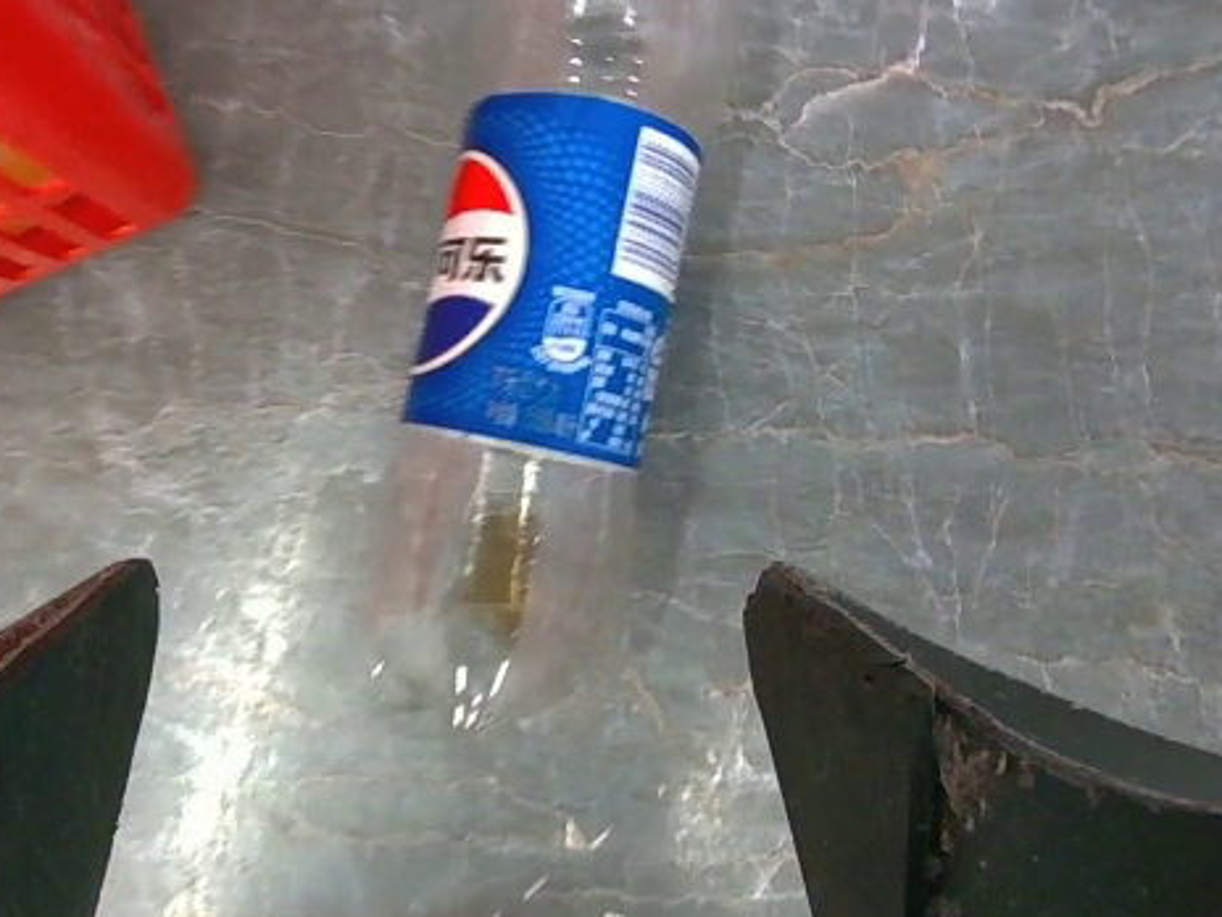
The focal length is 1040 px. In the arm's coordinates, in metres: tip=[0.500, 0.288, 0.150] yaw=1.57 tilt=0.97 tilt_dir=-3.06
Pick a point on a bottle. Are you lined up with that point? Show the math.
Bottle: at (501, 578)
Going straight down, the gripper lands at: (497, 572)
Error right in the image ≈ 0.001 m
Error up in the image ≈ -0.002 m
Image right, in the arm's axes = (cos(yaw), sin(yaw)) = (cos(1.57), sin(1.57)) = (0.001, 1.000)
Image up, in the arm's axes = (-sin(yaw), cos(yaw)) = (-1.000, 0.001)
Move = error right × image right + error up × image up = 0.001 × (0.001, 1.000) + (-0.002) × (-1.000, 0.001) = (0.002, 0.001) m
New position = tip + move = (0.500, 0.288) + (0.002, 0.001) = (0.502, 0.289) m
Length of the move = √(0.002² + 0.001²) = 0.002 m
Lined up (within 0.02 m)? 0.002 < 0.02, so yes
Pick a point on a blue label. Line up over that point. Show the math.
Blue label: at (570, 196)
Going straight down, the gripper lands at: (497, 572)
Error right in the image ≈ 0.018 m
Error up in the image ≈ 0.079 m
Image right, in the arm's axes = (cos(yaw), sin(yaw)) = (cos(1.57), sin(1.57)) = (0.001, 1.000)
Image up, in the arm's axes = (-sin(yaw), cos(yaw)) = (-1.000, 0.001)
Move = error right × image right + error up × image up = 0.018 × (0.001, 1.000) + 0.079 × (-1.000, 0.001) = (-0.079, 0.018) m
New position = tip + move = (0.500, 0.288) + (-0.079, 0.018) = (0.421, 0.306) m
Length of the move = √((-0.079)² + 0.018²) = 0.081 m
Lined up before the move (within 0.02 m)? 0.081 ≥ 0.02, so no
